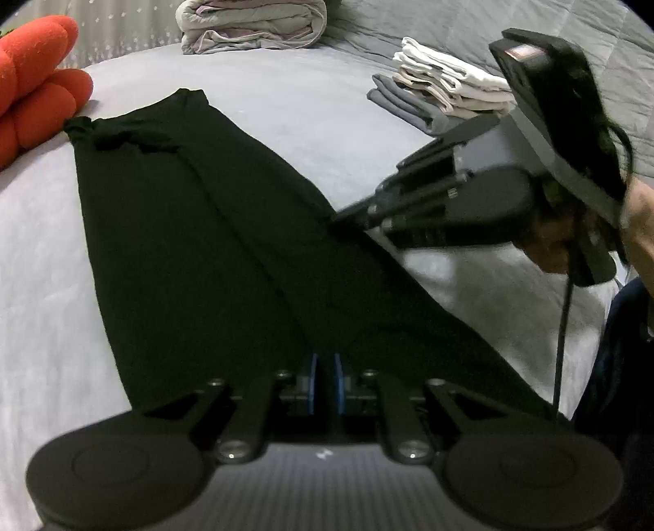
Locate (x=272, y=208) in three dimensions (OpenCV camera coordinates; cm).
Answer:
(-4.1, -6.1, 22.8)

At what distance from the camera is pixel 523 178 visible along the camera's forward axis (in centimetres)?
11.4

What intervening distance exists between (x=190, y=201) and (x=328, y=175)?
5.17 inches

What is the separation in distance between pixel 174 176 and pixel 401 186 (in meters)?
0.20

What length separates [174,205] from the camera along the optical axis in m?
0.22

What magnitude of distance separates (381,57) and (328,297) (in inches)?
37.49

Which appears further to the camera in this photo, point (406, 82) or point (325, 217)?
point (406, 82)

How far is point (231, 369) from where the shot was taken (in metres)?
0.14

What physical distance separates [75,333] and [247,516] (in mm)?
174

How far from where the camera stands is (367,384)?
10.4cm

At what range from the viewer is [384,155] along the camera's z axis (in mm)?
332

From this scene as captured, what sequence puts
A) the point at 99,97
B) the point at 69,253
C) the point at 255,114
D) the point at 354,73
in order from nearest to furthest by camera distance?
the point at 69,253 → the point at 255,114 → the point at 99,97 → the point at 354,73

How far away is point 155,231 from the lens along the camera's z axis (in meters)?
0.19

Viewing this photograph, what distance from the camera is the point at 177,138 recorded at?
280 mm

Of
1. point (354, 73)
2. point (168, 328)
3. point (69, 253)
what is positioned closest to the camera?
point (168, 328)

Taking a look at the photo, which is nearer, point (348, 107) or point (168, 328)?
point (168, 328)

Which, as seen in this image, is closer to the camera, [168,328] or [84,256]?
[168,328]

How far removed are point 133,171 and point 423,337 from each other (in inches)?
11.38

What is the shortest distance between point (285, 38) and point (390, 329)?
3.622ft

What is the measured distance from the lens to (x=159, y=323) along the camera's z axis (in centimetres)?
15.0

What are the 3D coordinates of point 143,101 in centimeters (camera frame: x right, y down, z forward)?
(-31.8, -32.6, 39.0)

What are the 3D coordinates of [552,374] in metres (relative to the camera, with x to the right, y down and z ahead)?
(0.169, 0.065, 0.174)

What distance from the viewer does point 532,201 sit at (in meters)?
0.11
